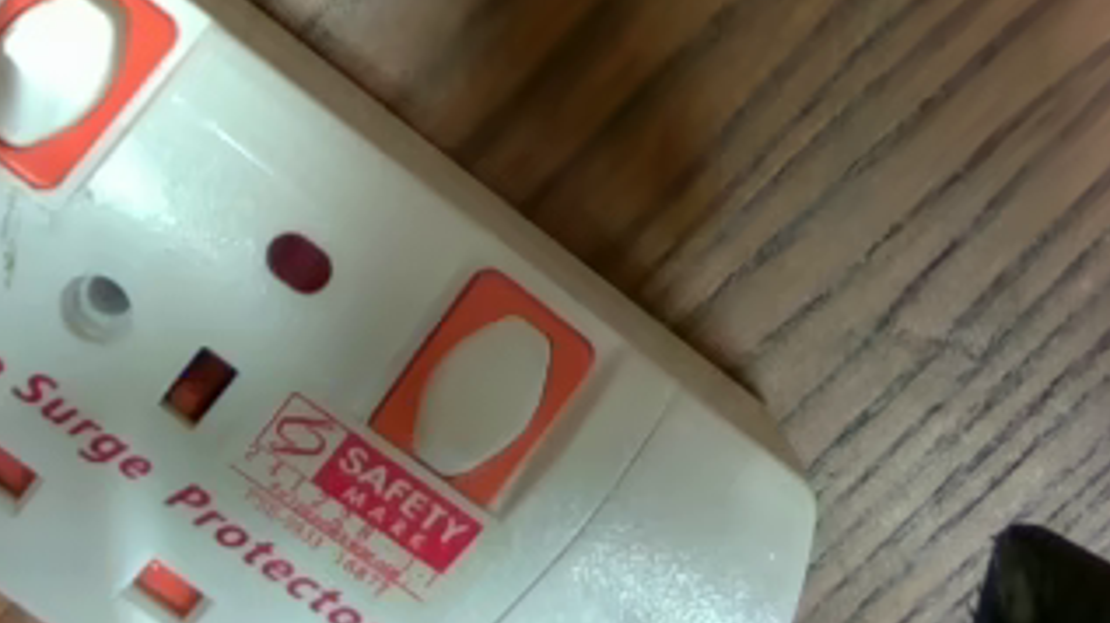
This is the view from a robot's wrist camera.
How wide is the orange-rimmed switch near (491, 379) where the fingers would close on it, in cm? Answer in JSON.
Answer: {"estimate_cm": 1.6}
